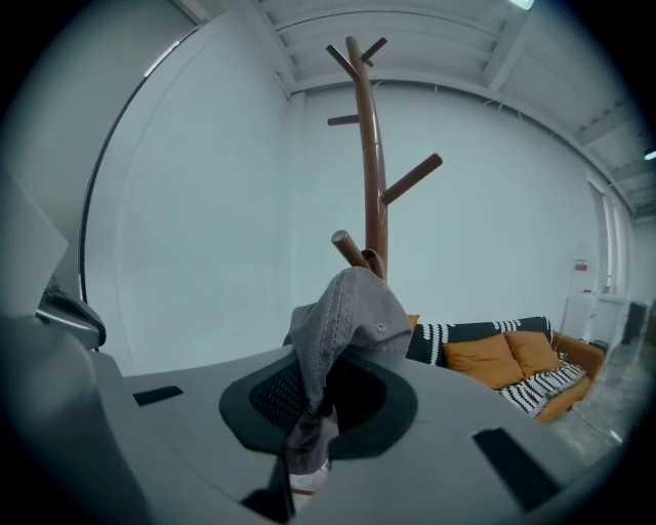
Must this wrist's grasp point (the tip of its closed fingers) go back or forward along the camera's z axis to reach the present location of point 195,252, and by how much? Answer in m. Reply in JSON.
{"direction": "forward", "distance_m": 0.402}

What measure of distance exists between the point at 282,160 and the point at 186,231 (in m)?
0.907

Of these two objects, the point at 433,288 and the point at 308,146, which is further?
the point at 308,146

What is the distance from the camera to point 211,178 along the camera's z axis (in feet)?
1.752

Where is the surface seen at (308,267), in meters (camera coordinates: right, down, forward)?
(-0.128, 0.017, 1.057)

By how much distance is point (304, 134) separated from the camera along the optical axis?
3.348 ft

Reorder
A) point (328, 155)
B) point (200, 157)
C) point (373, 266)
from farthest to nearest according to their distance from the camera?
point (328, 155) > point (200, 157) > point (373, 266)

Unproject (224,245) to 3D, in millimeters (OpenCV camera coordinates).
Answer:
(-483, -91, 657)

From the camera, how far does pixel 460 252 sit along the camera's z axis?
79.7 centimetres

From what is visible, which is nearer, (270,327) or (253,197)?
(253,197)

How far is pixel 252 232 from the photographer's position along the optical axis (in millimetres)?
830

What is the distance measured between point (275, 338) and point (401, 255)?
1057 mm

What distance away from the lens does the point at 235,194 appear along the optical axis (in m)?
0.680

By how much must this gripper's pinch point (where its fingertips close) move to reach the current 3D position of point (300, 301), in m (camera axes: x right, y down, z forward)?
(-0.177, 0.213, 0.969)

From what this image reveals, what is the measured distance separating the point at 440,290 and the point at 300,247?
963 millimetres

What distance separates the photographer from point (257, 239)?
2.884ft

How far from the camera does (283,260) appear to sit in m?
1.075

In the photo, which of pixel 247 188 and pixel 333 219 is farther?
pixel 333 219

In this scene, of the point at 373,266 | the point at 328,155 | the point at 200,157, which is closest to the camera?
the point at 373,266

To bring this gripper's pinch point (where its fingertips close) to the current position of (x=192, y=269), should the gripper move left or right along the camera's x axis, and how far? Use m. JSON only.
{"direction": "left", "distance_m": 0.523}

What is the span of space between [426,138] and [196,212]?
1471 millimetres

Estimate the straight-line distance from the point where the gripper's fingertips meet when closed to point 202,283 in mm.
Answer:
677

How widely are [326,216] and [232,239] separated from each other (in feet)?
1.968

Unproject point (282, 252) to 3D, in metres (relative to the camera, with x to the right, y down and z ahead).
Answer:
(-0.314, -0.084, 1.071)

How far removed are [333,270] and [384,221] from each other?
2.698ft

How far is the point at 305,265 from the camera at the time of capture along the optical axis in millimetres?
1059

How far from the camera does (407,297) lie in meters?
0.895
